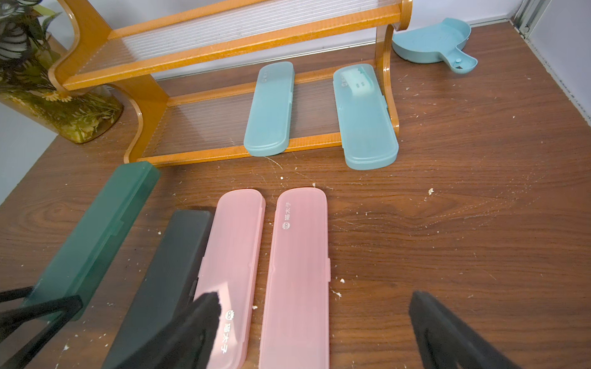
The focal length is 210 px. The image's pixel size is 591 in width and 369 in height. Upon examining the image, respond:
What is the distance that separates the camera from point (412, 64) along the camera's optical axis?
423mm

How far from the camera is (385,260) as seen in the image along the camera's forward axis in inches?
10.09

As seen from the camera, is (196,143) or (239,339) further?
(196,143)

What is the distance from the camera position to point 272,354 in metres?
0.221

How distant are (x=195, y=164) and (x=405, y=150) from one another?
15.13 inches

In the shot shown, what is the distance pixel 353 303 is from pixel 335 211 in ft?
0.369

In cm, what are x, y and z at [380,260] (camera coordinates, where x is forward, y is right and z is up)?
(25.8, 10.7, -8.8)

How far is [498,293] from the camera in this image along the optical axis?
0.213 m

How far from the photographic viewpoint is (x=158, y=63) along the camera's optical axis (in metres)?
0.293

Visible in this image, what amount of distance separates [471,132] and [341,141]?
0.669 ft

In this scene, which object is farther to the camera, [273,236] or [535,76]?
[535,76]

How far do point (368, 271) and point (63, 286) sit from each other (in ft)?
1.146

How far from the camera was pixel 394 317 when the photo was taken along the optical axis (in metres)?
0.226

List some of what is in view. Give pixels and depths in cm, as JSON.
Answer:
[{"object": "shelf", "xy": [191, 156], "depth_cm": 40.3}, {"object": "teal cases", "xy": [269, 107], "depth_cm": 39.4}]

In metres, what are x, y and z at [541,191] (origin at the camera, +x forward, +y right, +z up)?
(0.251, 0.312, -0.008)

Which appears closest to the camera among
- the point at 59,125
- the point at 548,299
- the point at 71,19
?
the point at 548,299

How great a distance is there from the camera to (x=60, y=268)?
263 mm

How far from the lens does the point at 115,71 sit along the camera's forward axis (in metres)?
0.313
